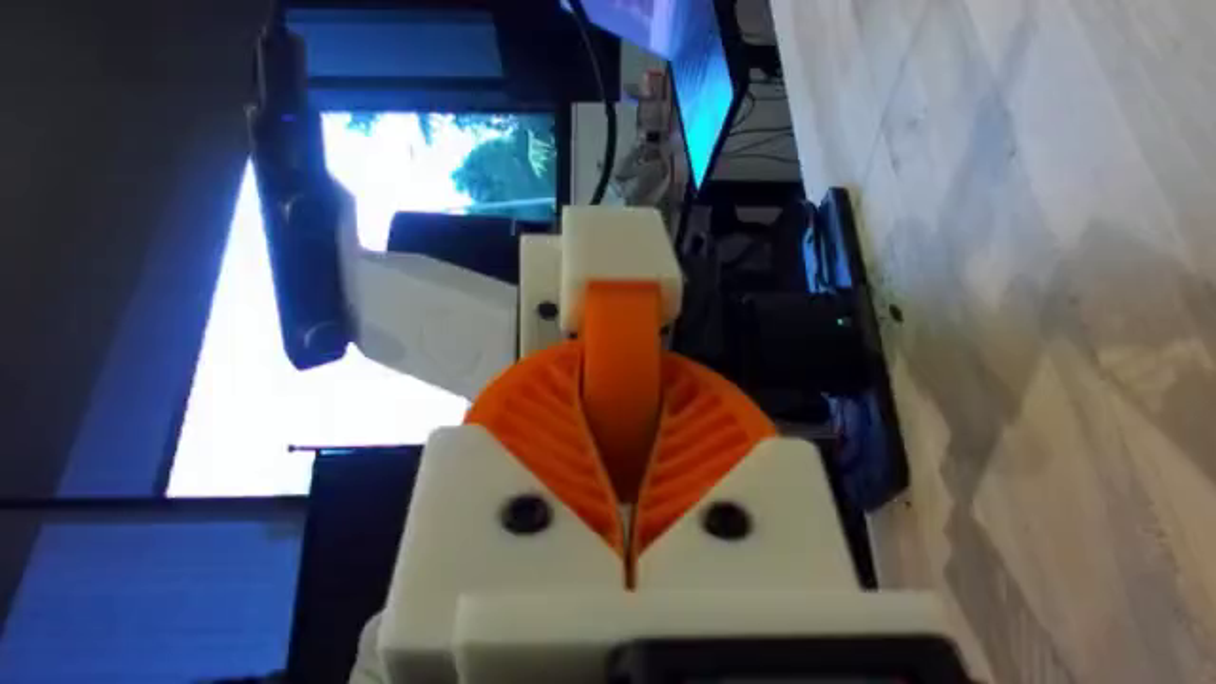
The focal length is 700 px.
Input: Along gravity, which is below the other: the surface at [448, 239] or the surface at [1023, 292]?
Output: The surface at [1023, 292]
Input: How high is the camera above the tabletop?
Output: Approximately 0.165 m
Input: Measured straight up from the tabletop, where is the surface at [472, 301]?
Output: Approximately 0.217 m
